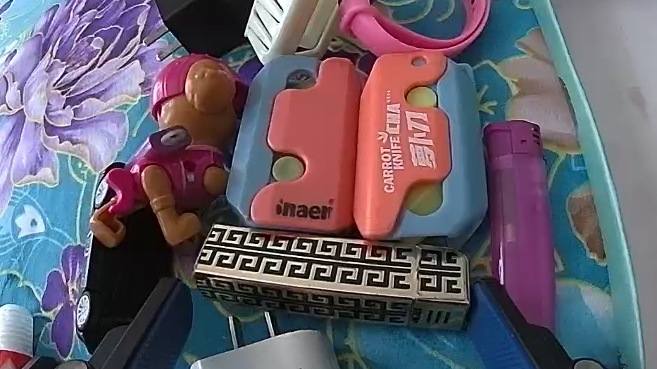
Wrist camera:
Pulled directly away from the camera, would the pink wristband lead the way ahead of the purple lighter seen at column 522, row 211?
yes
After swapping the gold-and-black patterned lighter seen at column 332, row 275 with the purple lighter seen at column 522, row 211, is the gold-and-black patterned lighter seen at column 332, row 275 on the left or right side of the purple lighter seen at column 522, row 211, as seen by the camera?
right
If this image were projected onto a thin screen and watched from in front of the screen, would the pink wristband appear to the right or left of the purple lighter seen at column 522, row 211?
left
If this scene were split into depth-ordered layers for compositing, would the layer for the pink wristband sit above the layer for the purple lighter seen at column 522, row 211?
no
